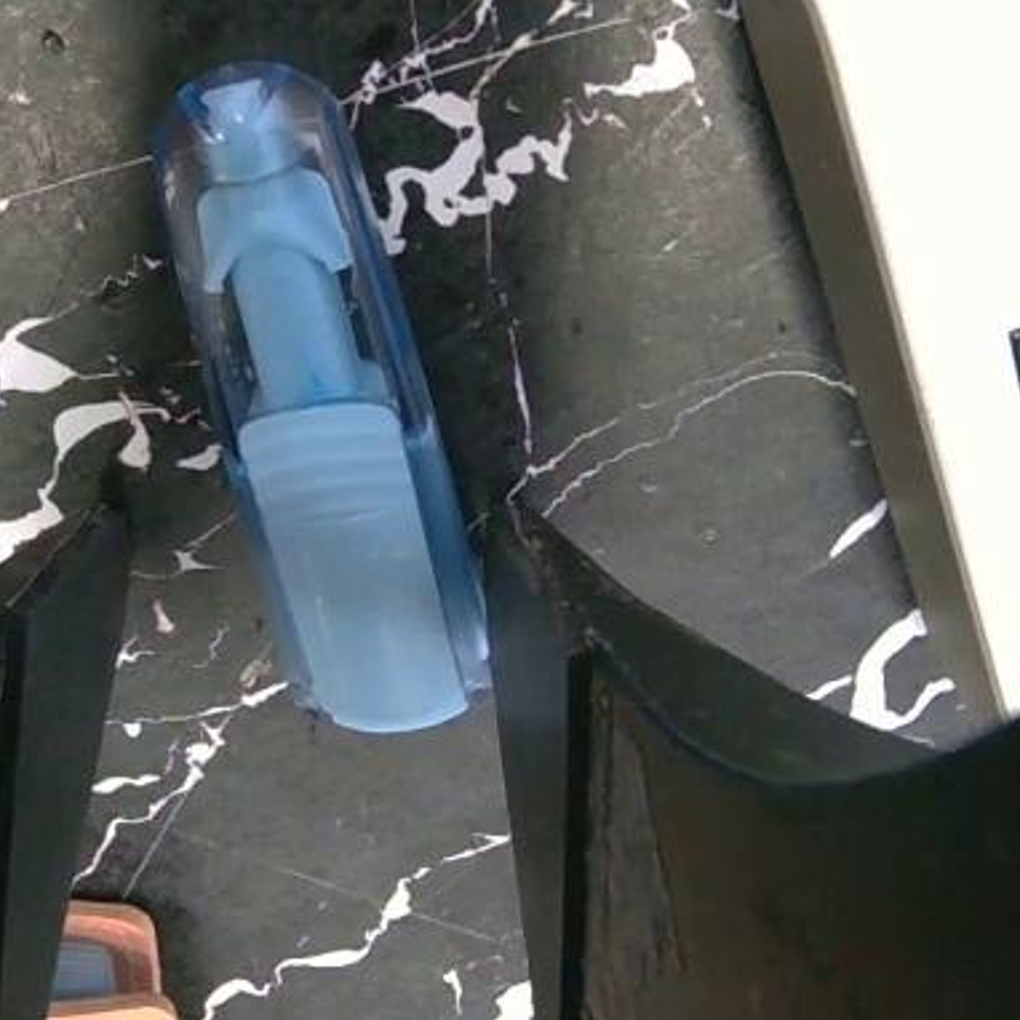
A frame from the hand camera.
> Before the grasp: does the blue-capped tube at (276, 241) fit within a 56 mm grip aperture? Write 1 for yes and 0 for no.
1
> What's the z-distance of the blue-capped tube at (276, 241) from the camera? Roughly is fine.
~12 cm
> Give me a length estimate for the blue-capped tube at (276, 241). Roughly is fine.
~8 cm
